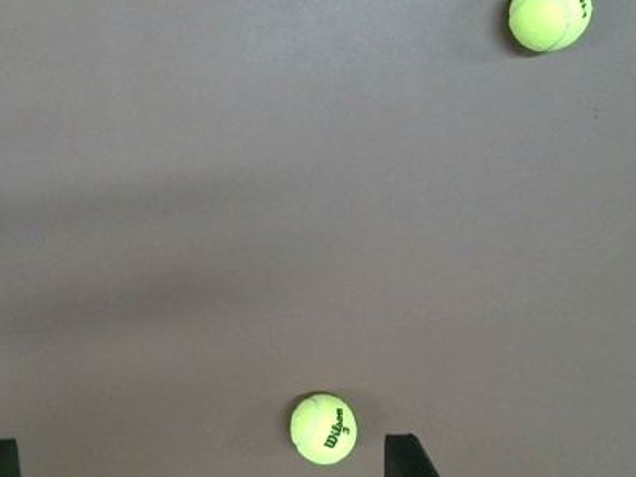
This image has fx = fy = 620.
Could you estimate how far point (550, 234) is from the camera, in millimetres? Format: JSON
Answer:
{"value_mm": 656}
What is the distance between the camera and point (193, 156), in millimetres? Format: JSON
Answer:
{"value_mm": 601}
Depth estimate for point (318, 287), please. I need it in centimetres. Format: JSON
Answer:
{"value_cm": 64.7}
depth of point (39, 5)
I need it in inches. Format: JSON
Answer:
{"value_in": 21.7}
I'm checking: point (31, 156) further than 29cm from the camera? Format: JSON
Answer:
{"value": true}
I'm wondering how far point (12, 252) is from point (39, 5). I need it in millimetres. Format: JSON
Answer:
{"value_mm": 247}
